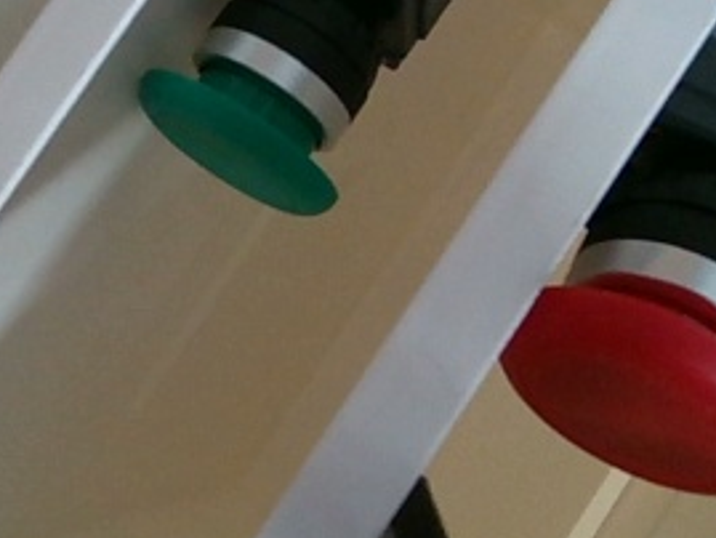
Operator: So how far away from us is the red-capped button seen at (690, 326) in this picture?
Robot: The red-capped button seen at (690, 326) sits about 12.7 cm away.
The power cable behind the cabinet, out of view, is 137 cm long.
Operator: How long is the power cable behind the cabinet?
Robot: 137 cm
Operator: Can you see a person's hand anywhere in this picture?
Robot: No, there isn't one.
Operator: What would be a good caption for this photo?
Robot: A green and a red mushroom-shaped push button beside pale metallic bars, against a tan background.
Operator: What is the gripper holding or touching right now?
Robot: Nothing that can be seen.
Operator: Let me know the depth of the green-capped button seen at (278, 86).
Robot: The green-capped button seen at (278, 86) sits about 16.0 cm away.
